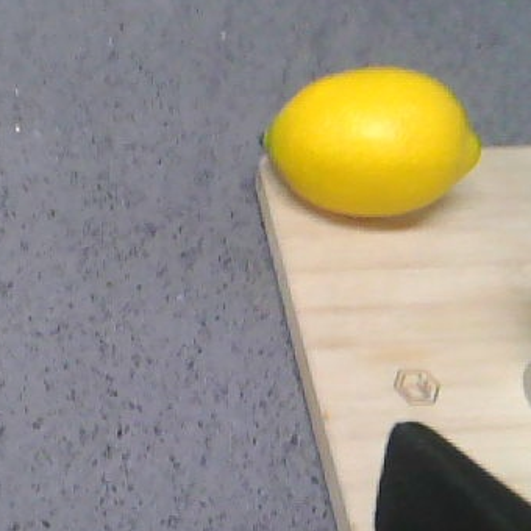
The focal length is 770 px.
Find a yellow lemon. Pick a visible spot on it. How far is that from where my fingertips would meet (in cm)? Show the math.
Where the fingertips would meet: at (154, 471), depth ~ 11.6 cm
Yellow lemon: at (372, 142), depth ~ 31.5 cm
Forward = object depth - fingertip depth = 31.5 - 11.6 = 19.9 cm
Right of the fingertips ~ 8.8 cm
Down from the fingertips ~ -7.8 cm
Total distance = sqrt(forward**2 + right**2 + down**2) = sqrt(19.9**2 + 8.8**2 + (-7.8)**2) = 23.1 cm
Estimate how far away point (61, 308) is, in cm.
34.2
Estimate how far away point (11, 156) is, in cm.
40.4
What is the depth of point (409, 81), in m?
0.324
